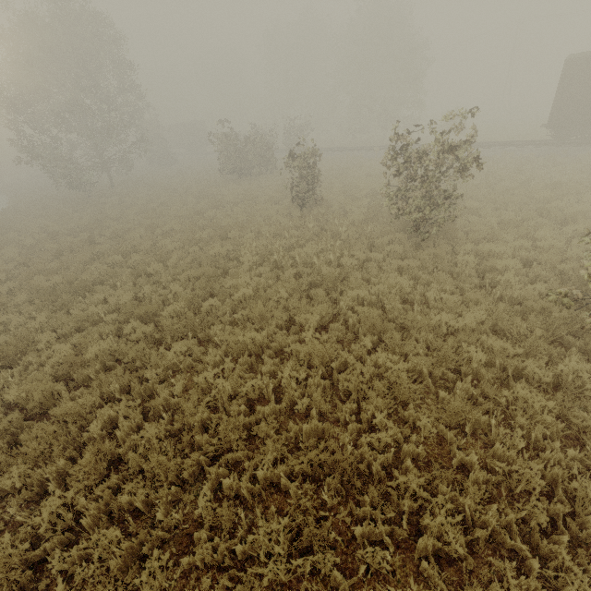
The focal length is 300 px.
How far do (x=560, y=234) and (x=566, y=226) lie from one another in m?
0.27

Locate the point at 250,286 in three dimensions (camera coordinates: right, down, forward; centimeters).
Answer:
(-131, -26, 862)

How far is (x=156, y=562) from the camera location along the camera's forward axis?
138 inches

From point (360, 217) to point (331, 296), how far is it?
566cm

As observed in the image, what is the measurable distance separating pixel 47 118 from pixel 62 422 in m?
30.2

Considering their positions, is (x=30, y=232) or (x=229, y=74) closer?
(x=30, y=232)

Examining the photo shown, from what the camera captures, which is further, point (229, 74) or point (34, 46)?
point (229, 74)

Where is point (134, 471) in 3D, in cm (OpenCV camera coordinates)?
(-259, 283, 475)

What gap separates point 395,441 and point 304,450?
1.53m

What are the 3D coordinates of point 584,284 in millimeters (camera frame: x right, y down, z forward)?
(6919, -254, 7062)

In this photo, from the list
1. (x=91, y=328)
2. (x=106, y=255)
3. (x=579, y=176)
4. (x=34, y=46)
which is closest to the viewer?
(x=91, y=328)

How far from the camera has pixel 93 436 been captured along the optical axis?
543 centimetres

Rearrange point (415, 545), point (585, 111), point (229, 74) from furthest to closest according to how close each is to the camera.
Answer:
point (229, 74), point (585, 111), point (415, 545)

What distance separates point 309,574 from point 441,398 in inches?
131

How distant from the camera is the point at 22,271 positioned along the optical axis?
512 inches

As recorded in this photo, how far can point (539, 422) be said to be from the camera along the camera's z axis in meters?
4.55

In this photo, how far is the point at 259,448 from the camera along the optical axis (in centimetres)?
454

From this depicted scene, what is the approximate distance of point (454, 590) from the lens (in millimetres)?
3307

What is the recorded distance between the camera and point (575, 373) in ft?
16.4

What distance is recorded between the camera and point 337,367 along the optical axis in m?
6.14
